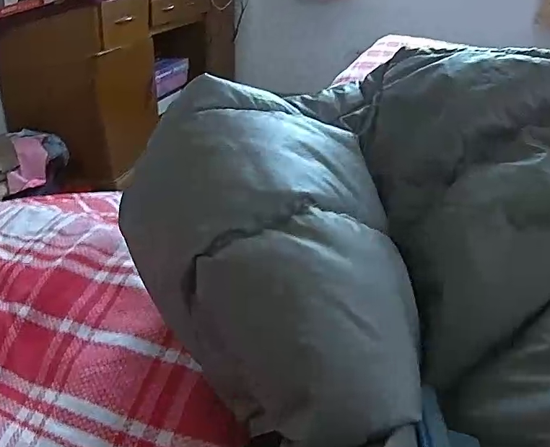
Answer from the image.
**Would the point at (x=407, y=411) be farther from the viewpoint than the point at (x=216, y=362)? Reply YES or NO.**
NO

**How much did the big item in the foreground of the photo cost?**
Can't tell from the photo

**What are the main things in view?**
Puffy grey jacket, red plaid bedding, brown desk with drawers, pile of clothes

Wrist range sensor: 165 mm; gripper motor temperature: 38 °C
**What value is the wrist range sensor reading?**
165 mm

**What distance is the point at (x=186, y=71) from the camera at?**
189.5 cm

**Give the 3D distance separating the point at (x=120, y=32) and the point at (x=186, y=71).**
57.8 cm

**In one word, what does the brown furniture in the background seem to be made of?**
Wood

